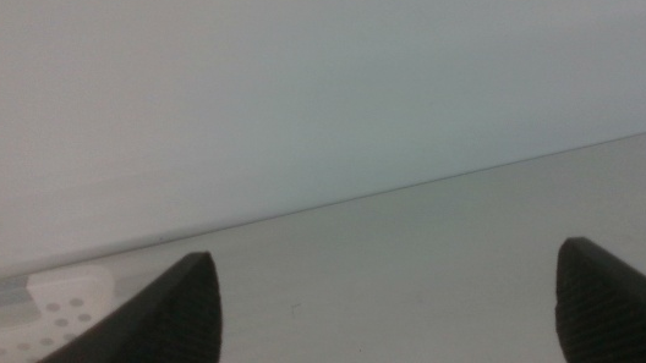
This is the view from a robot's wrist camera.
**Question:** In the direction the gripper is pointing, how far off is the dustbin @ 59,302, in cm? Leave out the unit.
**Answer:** 27.2

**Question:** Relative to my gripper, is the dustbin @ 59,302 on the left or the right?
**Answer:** left

